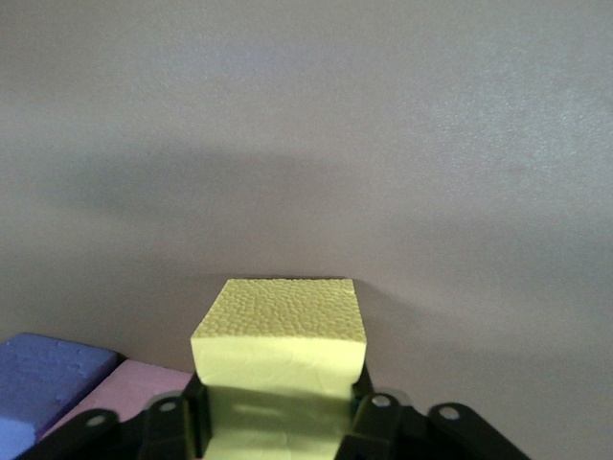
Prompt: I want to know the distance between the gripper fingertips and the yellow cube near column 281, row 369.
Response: It's 3.9 centimeters.

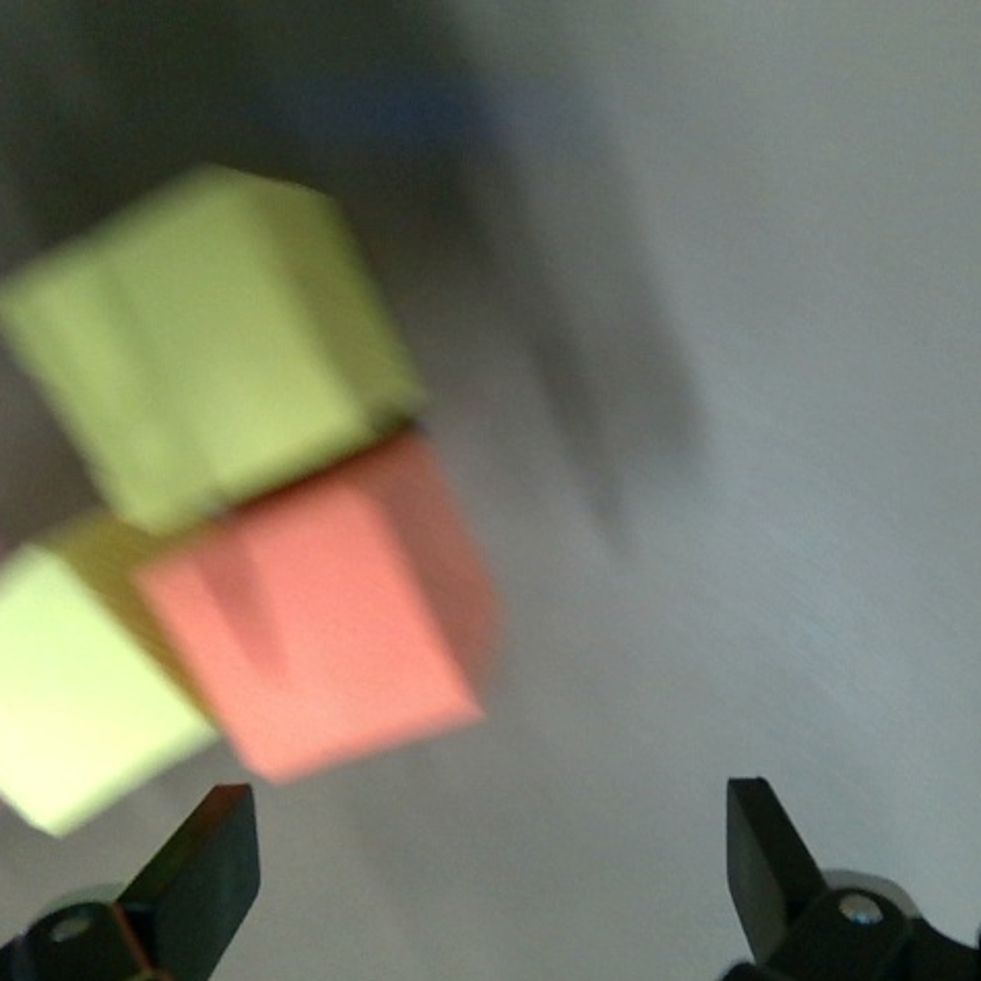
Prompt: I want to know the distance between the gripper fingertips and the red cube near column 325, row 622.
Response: It's 5.0 centimeters.

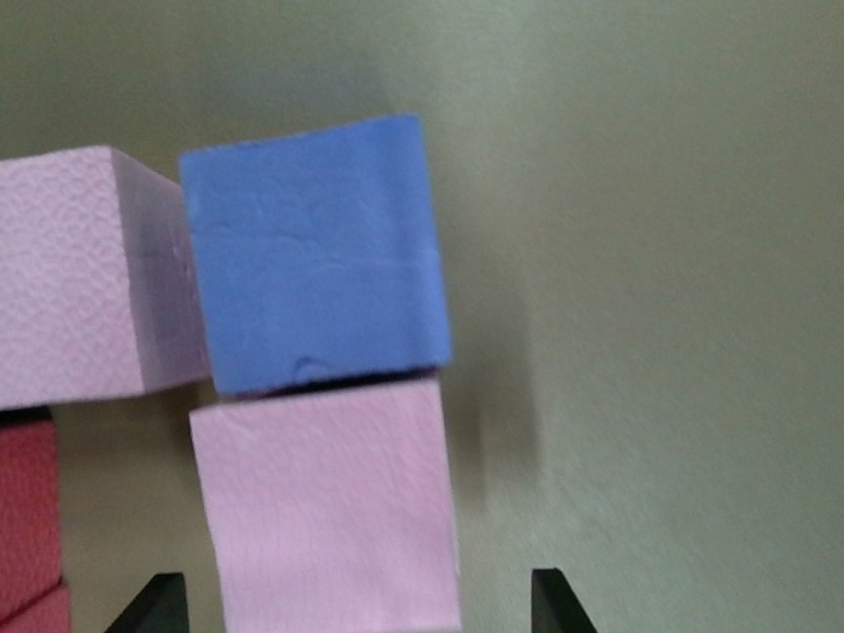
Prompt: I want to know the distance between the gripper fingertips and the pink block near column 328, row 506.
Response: It's 3.6 centimeters.

